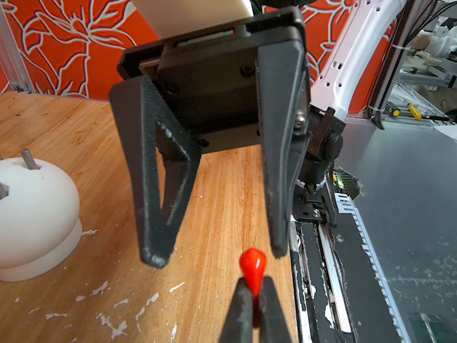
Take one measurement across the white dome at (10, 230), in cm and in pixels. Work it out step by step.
Physical span ≈ 13.6 cm
Edges: (6, 281), (17, 157)
Span in the image = √((17 - 6)² + (281 - 157)²) = 124 px
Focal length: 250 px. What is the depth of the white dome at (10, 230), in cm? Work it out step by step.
Distance from the camera = focal length × physical span / span in the image = 250 × 13.6 / 124 = 27.4 cm
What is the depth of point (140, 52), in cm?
13.5
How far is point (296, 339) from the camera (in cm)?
27.7
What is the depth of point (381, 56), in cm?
66.4
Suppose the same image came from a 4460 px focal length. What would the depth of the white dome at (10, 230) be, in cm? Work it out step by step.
Distance from the camera = focal length × physical span / span in the image = 4460 × 13.6 / 124 = 489.2 cm
